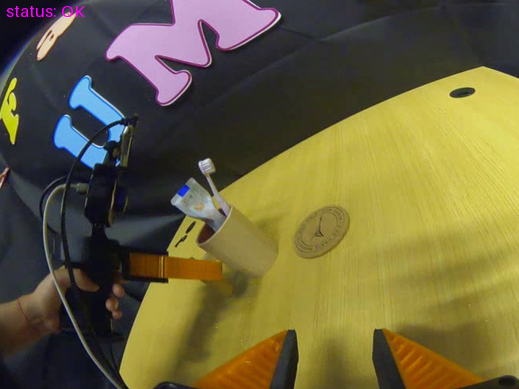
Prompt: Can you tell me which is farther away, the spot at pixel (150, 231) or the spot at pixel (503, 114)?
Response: the spot at pixel (150, 231)

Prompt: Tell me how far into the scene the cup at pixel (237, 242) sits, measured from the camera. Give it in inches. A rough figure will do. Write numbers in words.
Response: thirteen inches

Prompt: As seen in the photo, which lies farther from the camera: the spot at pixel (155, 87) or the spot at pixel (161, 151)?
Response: the spot at pixel (161, 151)

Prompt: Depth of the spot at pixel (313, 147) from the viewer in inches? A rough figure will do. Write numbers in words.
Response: twenty-three inches

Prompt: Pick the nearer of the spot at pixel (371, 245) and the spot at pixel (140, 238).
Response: the spot at pixel (371, 245)

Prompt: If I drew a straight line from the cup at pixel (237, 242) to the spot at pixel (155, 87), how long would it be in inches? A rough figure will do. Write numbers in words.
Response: nineteen inches

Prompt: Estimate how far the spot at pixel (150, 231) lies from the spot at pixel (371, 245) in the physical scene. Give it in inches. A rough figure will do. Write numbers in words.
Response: thirty-six inches

